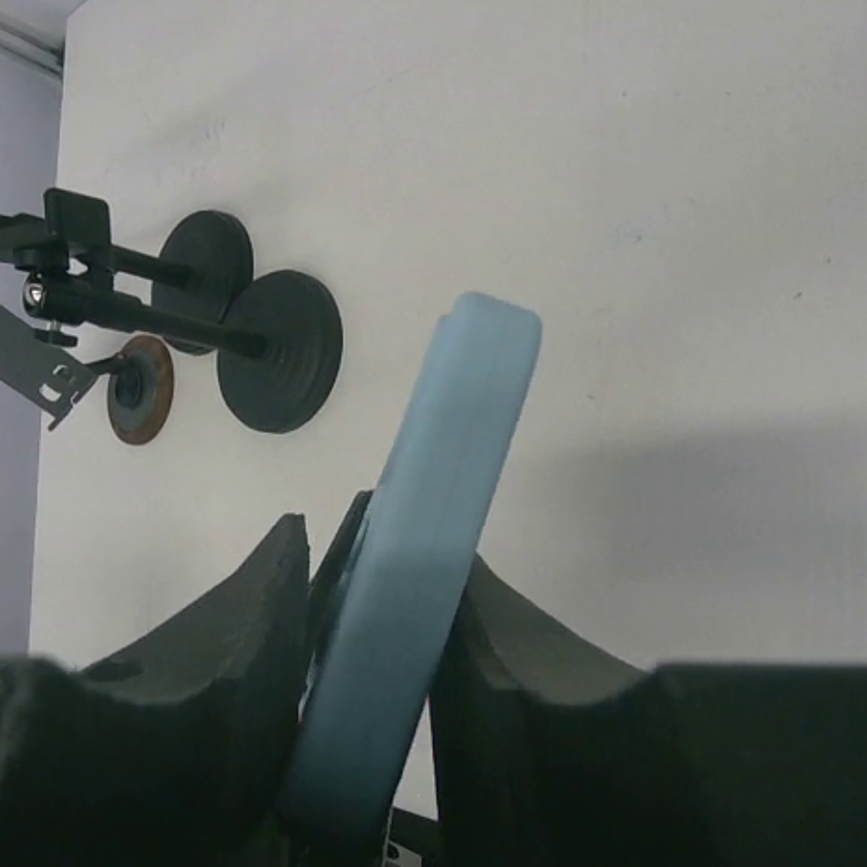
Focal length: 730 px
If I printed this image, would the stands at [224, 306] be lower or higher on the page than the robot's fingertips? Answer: Higher.
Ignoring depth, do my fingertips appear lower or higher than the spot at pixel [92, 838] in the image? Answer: Higher.
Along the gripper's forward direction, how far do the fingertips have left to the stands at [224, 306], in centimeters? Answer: Approximately 33.8 cm.
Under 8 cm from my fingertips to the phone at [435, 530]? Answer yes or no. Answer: Yes.
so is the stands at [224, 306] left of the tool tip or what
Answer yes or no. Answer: Yes.
